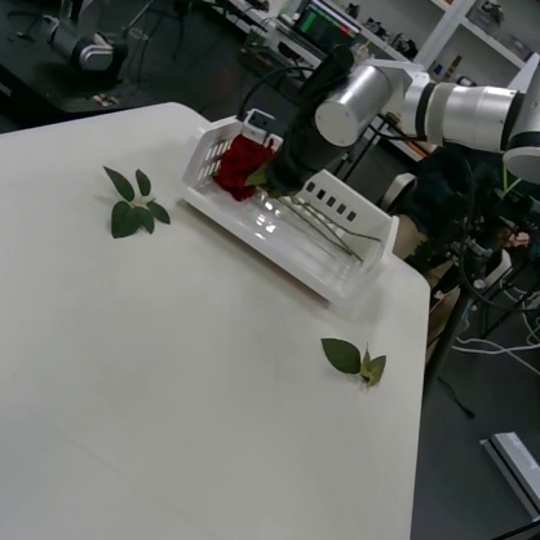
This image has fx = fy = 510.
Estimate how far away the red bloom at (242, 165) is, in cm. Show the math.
True size ≈ 10.1 cm
Opposite edges: (229, 192), (255, 142)
Apparent size = √((255 − 229)² + (192 − 142)²) = 56 px
Distance = focal length × true size ÷ apparent size = 510 × 10.1 ÷ 56 = 92.0 cm
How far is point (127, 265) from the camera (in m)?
0.654
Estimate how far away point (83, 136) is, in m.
0.829
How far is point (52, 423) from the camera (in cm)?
44.2
